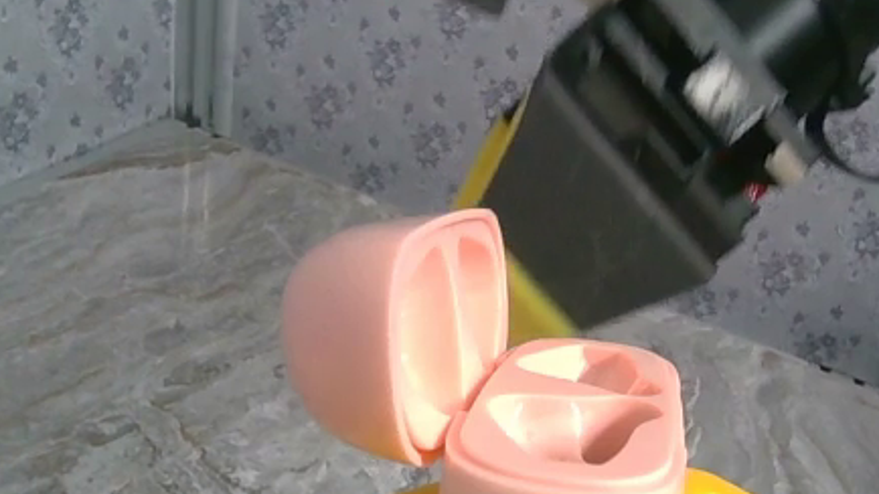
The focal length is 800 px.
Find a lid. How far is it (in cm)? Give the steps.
Location: (393, 304)
Opposite edges: (383, 223), (417, 462)
Size in pixels = sqrt((417 - 383)^2 + (462 - 223)^2) = 241 px
True size: about 1.9 cm
Distance from the camera = focal length * true size / size in pixels = 800 * 1.9 / 241 = 6.3 cm
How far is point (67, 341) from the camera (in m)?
0.48
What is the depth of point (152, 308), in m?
0.52
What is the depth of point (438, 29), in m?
0.70
